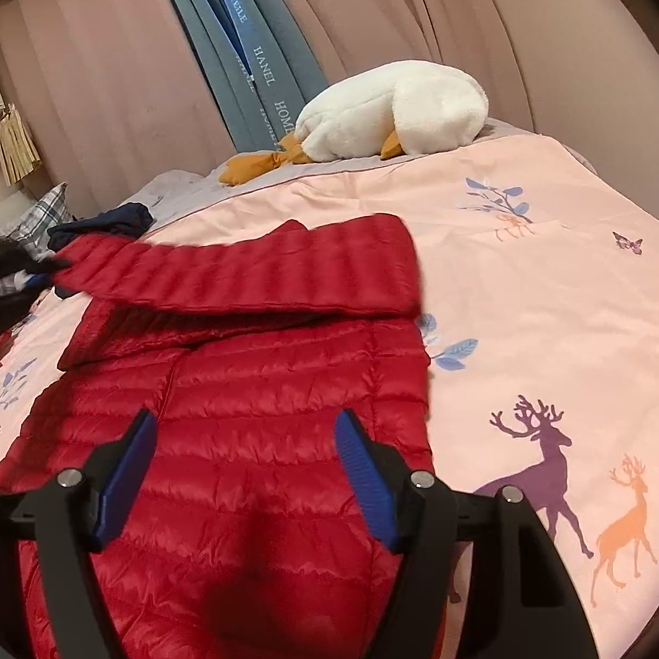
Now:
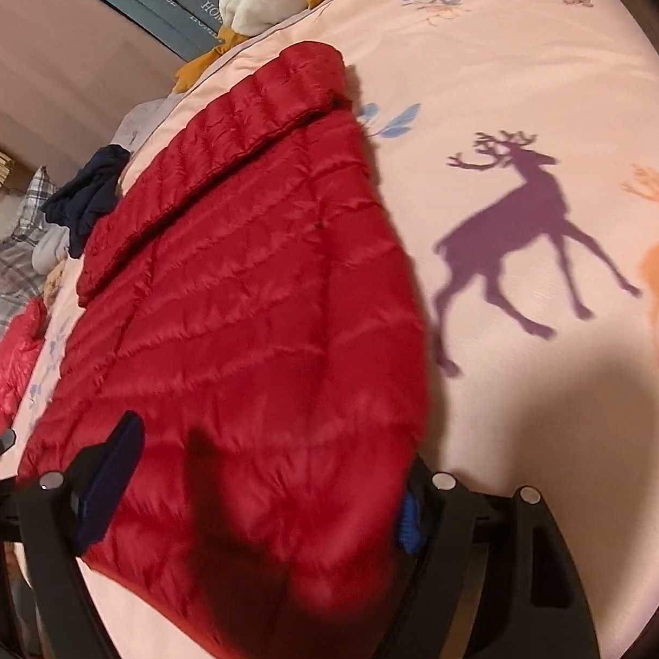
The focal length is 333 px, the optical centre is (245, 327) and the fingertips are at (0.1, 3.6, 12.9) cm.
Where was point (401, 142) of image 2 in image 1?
[453, 379]
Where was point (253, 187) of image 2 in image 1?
[313, 354]
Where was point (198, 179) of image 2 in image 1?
[251, 302]
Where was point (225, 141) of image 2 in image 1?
[293, 281]
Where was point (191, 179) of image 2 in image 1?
[243, 297]
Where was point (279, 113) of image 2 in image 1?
[361, 293]
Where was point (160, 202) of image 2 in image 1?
[198, 300]
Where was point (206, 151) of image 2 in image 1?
[268, 278]
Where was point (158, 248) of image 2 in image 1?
[187, 353]
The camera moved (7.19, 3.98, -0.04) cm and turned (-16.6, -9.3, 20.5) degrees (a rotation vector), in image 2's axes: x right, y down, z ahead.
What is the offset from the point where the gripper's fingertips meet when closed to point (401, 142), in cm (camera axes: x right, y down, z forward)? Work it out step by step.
Match in image 1: (453, 379)
Lens distortion: too large to triangulate
Depth by eye: about 16.7 cm
Right of the camera: about 9.7 cm
Down from the camera: about -11.5 cm
Offset = (right, down, depth) - fingertips = (9.7, -11.5, 16.7) - (0.1, 3.6, 12.9) = (9.6, -15.1, 3.8) cm
Between the fingers? no
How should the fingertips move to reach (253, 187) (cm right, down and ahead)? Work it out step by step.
Match in image 1: (313, 354)
Lens distortion: small
Corrected for the turn = (313, 354) rotated by (16.6, 9.3, -20.5) degrees = (362, 219)
Disparity in x = 362 - 253 = 109 px
Pixels from centre = 362 - 245 = 117 px
Depth = (focal length * move right - pixels from centre * move ahead) / disparity = (333 * 7.19 - 117 * (-0.04)) / 109 = (2394.27 - (-4.68)) / 109 = 2398.95 / 109 = 22.0 cm
Right of the camera: about 0.6 cm
Down from the camera: about -9.9 cm
Offset = (right, down, depth) - fingertips = (0.6, -9.9, 22.0) - (0.1, 3.6, 12.9) = (0.5, -13.5, 9.1) cm
Between the fingers? no
